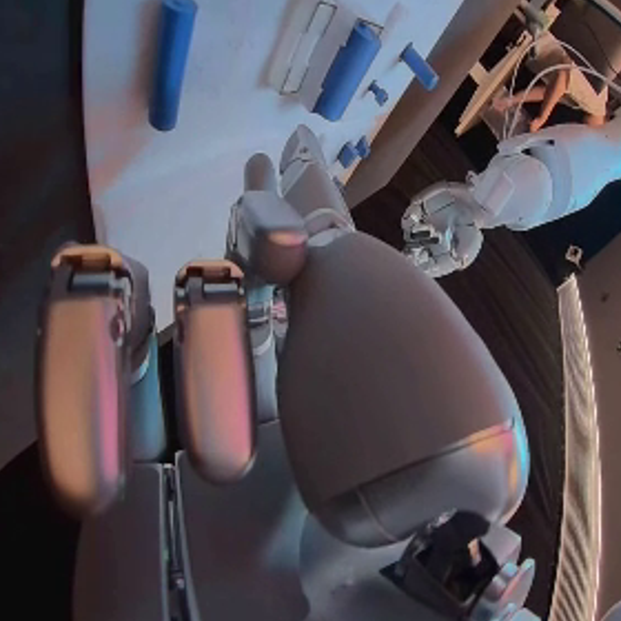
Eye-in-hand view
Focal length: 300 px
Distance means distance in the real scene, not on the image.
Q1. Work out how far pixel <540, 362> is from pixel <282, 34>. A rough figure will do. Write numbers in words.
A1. Two thousand four hundred twelve millimetres.

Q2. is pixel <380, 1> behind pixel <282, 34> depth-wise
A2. Yes.

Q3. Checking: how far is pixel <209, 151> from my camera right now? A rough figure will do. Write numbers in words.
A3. One hundred seventy-five millimetres.

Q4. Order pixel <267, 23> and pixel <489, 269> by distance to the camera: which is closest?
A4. Pixel <267, 23>.

